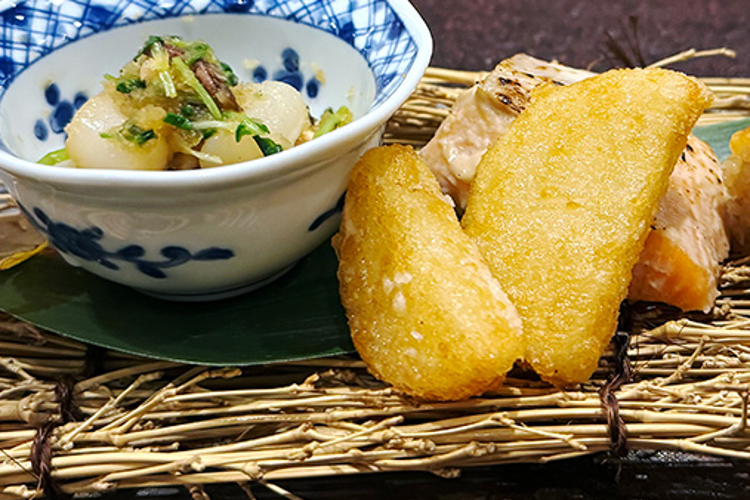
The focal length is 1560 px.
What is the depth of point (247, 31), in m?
0.310
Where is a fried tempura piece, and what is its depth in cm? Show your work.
Location: (579, 206)
Endpoints: (525, 355), (629, 68)
Apparent span = √((629 − 525)² + (355 − 68)²) = 305 px
Physical span ≈ 5.3 cm
Distance = focal length × physical span / apparent span = 1560 × 5.3 / 305 = 27.1 cm
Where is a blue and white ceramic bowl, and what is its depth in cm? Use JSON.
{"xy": [249, 33], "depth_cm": 31.0}
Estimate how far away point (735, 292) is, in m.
0.291
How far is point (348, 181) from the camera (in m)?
0.278
